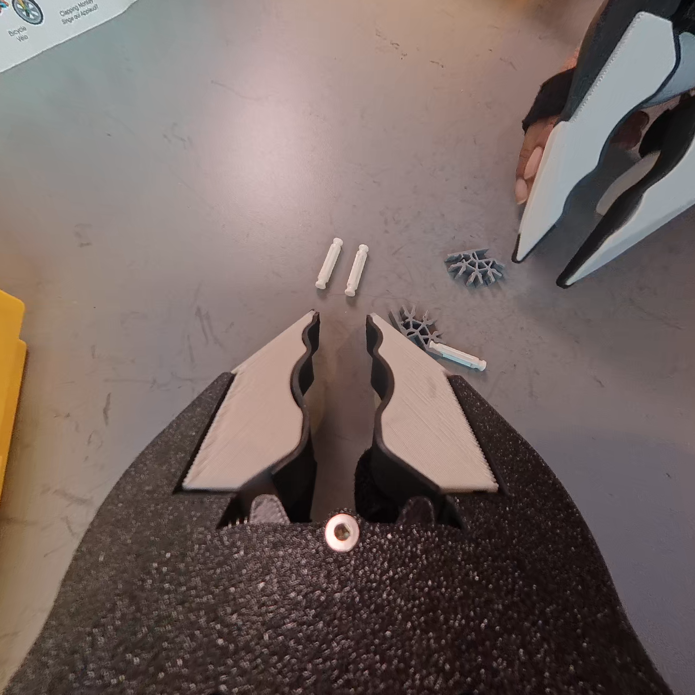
**Question:** Camera distance of point 502,105?
[1] 23.1 cm
[2] 39.2 cm
[3] 8.1 cm
[4] 13.7 cm
**Answer:** [1] 23.1 cm

**Question:** Tell me the distance between the camera and point 105,292.
[1] 1.7 cm
[2] 3.5 cm
[3] 7.4 cm
[4] 15.5 cm
**Answer:** [4] 15.5 cm

**Question:** Is point 617,250 nearer the camera than point 378,36 is?
[1] Yes
[2] No
**Answer:** [1] Yes

**Question:** what is distance between point 378,36 and point 105,292
[1] 8.6 cm
[2] 28.8 cm
[3] 15.7 cm
[4] 4.7 cm
**Answer:** [2] 28.8 cm

**Question:** Work out how far point 577,664 is from the camera's viewpoint.
[1] 7.7 cm
[2] 1.0 cm
[3] 1.9 cm
[4] 3.9 cm
**Answer:** [4] 3.9 cm

**Question:** Distance from point 454,50 to point 577,664?
[1] 170.4 cm
[2] 36.3 cm
[3] 16.7 cm
[4] 78.6 cm
**Answer:** [2] 36.3 cm

**Question:** i need the depth for point 454,50
[1] 12.6 cm
[2] 24.5 cm
[3] 6.5 cm
**Answer:** [2] 24.5 cm

**Question:** How far from point 502,105 is point 415,75?
[1] 3.7 cm
[2] 7.3 cm
[3] 5.2 cm
**Answer:** [2] 7.3 cm

